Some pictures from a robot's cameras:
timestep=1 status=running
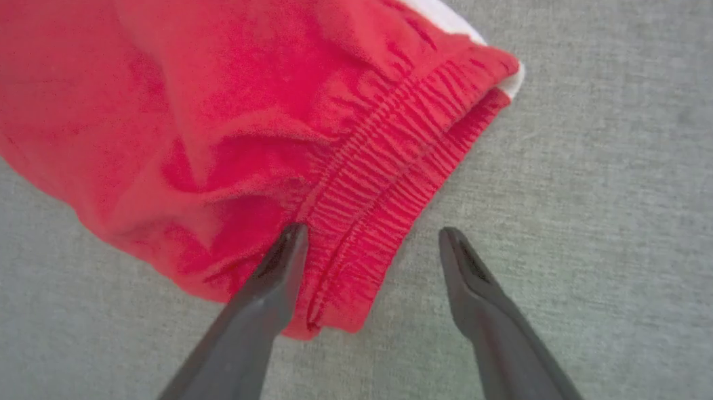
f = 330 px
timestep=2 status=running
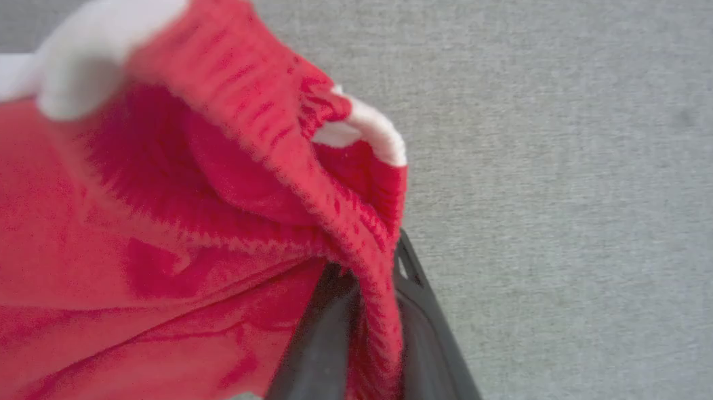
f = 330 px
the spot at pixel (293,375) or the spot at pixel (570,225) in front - the spot at pixel (293,375)
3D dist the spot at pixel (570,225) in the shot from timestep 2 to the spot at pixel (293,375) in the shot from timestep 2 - 0.117m
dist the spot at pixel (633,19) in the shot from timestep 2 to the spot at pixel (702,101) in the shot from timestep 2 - 0.045m
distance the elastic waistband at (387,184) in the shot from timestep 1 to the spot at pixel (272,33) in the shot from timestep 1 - 0.068m
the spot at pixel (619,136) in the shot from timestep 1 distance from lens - 0.101m
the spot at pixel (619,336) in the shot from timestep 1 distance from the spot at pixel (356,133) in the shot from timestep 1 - 0.101m
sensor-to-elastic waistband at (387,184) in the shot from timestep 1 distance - 0.106m
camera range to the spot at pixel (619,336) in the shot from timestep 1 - 0.099m
